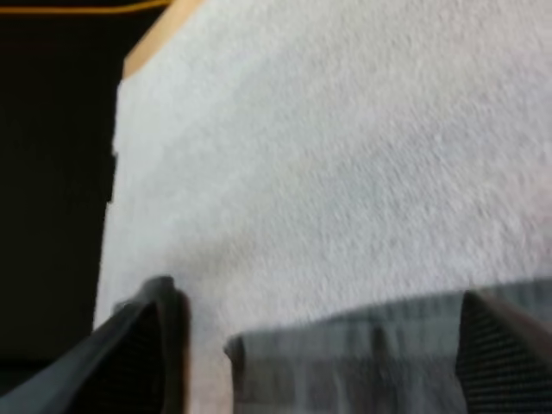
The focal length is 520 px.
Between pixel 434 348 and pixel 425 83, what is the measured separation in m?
0.142

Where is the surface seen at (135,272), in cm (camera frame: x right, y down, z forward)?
(-16.1, 6.3, 57.9)

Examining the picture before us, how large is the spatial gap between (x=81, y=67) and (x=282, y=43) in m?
0.472

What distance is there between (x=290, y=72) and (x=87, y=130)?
1.511ft

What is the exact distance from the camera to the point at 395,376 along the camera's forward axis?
268 millimetres

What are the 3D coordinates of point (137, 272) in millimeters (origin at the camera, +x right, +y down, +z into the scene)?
(-157, 62, 574)

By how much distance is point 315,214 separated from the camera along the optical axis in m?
0.346

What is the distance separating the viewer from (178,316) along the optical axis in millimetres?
471

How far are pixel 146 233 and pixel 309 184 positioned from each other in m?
0.277

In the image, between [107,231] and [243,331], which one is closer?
[243,331]

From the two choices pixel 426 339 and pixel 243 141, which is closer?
pixel 426 339

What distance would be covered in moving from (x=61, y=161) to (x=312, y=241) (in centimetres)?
53.1

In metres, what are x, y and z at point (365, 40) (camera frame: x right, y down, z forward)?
(0.053, -0.113, 0.340)

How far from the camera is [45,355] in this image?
672 mm

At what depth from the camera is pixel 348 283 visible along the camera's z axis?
309mm

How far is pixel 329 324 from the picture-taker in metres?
0.315

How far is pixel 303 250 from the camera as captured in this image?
0.348m

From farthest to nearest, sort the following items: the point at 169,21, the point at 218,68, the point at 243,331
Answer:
the point at 169,21
the point at 218,68
the point at 243,331

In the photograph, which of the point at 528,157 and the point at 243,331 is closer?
the point at 528,157

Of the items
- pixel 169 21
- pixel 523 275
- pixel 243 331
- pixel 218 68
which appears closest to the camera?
pixel 523 275

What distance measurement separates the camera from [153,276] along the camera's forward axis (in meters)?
0.538

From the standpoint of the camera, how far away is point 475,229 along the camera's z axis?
0.248m

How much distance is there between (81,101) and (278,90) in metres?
0.468
